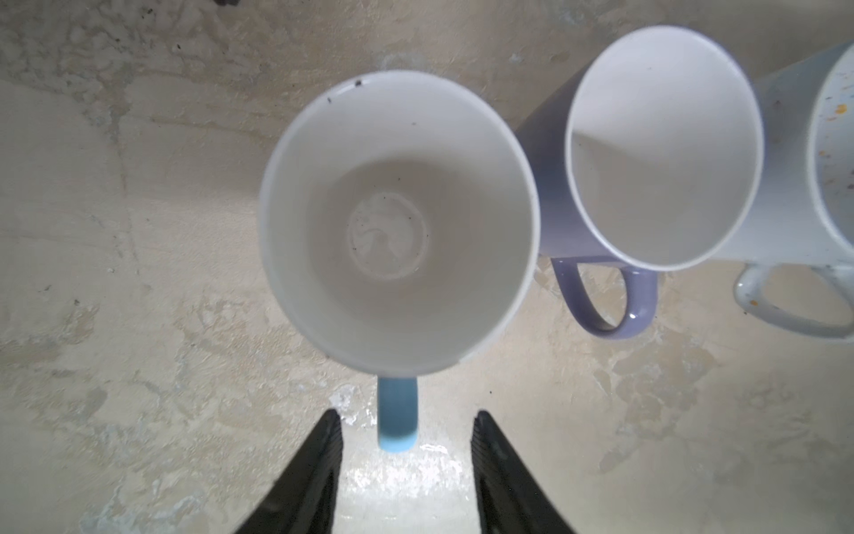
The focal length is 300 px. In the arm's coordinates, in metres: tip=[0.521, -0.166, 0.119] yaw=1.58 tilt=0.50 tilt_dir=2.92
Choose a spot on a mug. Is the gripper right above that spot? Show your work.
Mug: pixel (398, 219)
Where the gripper would land: (405, 422)
Gap right in the picture ≈ 0.007 m (measured parallel to the ground, though from here the point appears left of the landing spot)
Gap up in the picture ≈ 0.075 m
Picture right, in the arm's axes = (cos(yaw), sin(yaw)) = (cos(1.58), sin(1.58)) = (-0.009, 1.000)
Picture up, in the arm's axes = (-sin(yaw), cos(yaw)) = (-1.000, -0.009)
Move = gap right × picture right + gap up × picture up = 0.007 × (-0.009, 1.000) + 0.075 × (-1.000, -0.009) = (-0.075, 0.006) m
New position = tip + move = (0.521, -0.166) + (-0.075, 0.006) = (0.446, -0.160) m
Distance to move = √((-0.075)² + 0.006²) = 0.075 m
Lined up (within 0.02 m)? 0.075 ≥ 0.02, so no
